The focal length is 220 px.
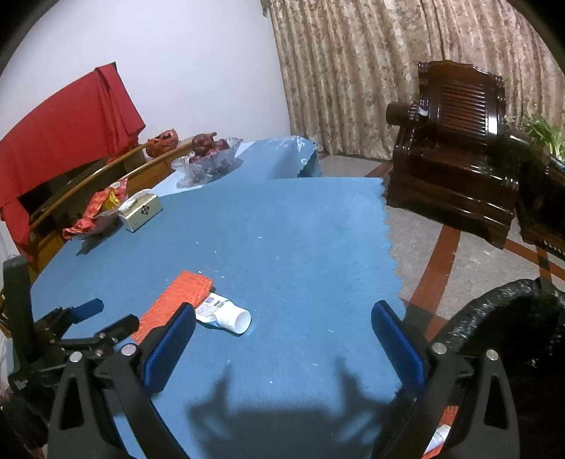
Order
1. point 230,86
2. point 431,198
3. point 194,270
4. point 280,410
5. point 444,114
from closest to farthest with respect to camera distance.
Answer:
point 280,410 → point 194,270 → point 431,198 → point 444,114 → point 230,86

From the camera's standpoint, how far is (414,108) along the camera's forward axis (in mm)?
929

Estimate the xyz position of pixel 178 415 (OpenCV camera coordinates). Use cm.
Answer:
(-10.4, 18.1, 13.8)

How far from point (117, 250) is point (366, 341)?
1.871 feet

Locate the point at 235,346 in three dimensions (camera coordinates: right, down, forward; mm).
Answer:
(-50, 122, 203)

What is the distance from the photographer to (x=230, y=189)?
53.5 centimetres

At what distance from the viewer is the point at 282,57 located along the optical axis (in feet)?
6.433

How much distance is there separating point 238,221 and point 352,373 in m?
0.326

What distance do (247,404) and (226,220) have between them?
335 mm

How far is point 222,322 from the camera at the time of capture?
210 mm

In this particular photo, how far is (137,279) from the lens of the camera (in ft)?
1.085

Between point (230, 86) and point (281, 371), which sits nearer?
point (281, 371)

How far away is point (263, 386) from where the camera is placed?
0.532 ft

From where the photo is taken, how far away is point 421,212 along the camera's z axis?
111.9 centimetres

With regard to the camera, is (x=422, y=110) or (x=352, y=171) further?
(x=352, y=171)

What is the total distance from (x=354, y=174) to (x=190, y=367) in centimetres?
179.6

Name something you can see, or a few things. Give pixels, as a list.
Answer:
- black-lined trash bin (511, 325)

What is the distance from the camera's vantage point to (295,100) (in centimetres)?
222.6
